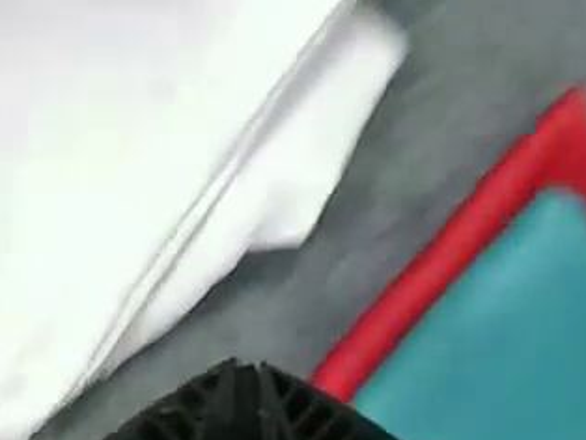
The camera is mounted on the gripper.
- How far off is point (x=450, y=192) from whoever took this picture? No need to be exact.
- About 0.24 m.
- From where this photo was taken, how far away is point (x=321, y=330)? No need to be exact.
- About 0.24 m.
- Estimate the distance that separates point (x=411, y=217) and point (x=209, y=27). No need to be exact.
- About 0.07 m.
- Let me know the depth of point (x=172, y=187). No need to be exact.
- About 0.22 m.
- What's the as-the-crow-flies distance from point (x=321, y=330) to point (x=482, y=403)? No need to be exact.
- About 0.05 m.
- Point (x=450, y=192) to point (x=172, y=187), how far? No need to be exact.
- About 0.08 m.
